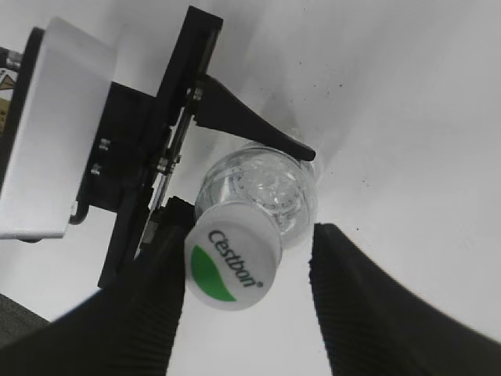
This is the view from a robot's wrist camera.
Q: how far to the cap at (232, 266) from the fingertips
Round it.
A: 1 cm
